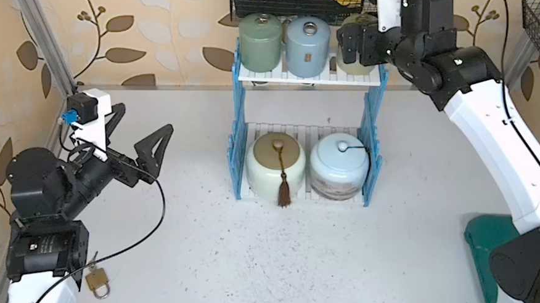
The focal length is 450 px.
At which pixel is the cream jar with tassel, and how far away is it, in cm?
(275, 161), 92.8 cm
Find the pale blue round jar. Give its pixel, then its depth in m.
(338, 163), 0.917 m
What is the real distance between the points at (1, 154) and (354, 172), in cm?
74.7
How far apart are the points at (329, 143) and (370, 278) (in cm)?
28.2
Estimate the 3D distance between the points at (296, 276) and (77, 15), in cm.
79.0
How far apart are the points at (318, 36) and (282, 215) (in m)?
0.399
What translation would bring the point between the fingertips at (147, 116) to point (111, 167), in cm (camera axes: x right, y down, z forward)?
-3.2, 7.3, -6.9
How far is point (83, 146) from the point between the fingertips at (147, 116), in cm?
13.2
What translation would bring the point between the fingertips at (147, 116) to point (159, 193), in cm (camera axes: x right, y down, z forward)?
4.6, 10.1, -12.6
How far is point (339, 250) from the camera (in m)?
0.940
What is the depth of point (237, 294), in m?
0.881
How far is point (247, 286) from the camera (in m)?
0.892
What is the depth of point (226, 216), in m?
0.993
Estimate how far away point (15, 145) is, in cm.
101.6
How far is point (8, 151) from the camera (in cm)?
102.2
